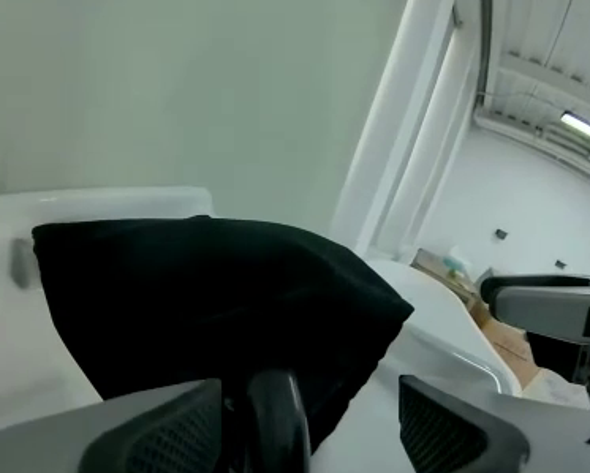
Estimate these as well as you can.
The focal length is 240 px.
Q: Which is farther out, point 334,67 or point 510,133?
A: Point 510,133
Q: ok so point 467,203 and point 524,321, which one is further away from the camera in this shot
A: Point 467,203
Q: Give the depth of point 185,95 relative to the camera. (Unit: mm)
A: 426 mm
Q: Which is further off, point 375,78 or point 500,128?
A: Point 500,128
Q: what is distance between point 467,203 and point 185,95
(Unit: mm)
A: 3946 mm
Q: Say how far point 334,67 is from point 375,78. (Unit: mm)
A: 334 mm
